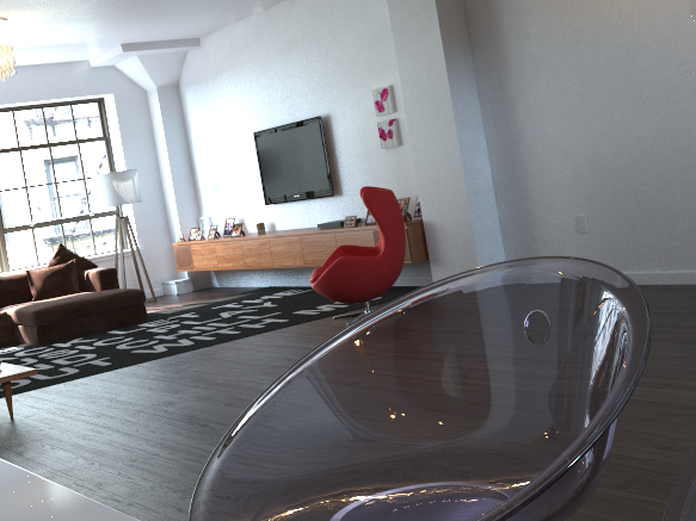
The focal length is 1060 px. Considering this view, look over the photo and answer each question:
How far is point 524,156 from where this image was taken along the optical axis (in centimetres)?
849

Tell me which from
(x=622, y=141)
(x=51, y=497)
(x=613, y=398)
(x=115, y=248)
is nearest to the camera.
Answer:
(x=613, y=398)

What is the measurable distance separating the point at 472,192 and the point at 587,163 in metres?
1.06

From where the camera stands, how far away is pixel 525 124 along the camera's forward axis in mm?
8411

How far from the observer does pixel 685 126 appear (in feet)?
23.8

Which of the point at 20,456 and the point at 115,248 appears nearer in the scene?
the point at 20,456

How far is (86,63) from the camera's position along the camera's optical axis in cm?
1253

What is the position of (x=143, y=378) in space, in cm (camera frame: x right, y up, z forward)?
(-137, -79, 708)

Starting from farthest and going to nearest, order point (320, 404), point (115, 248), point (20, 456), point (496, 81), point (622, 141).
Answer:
point (115, 248)
point (496, 81)
point (622, 141)
point (20, 456)
point (320, 404)

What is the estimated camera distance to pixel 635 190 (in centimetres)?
769

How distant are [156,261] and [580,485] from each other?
12.3 metres

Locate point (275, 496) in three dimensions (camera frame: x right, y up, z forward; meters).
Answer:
(-0.08, -0.27, 1.21)

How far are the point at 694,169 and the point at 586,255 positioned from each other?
119 cm

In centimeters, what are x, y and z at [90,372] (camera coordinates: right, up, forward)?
(-188, -82, 767)

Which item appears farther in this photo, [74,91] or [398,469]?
[74,91]

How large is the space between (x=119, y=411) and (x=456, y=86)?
4.08 m

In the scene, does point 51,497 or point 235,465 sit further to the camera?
point 235,465

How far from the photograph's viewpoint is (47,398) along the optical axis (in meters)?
6.87

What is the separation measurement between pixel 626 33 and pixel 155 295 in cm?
729

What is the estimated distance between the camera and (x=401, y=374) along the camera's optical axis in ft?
4.39

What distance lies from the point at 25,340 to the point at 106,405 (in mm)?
4081

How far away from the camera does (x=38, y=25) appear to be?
9.74 metres

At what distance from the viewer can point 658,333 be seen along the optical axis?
19.5 ft
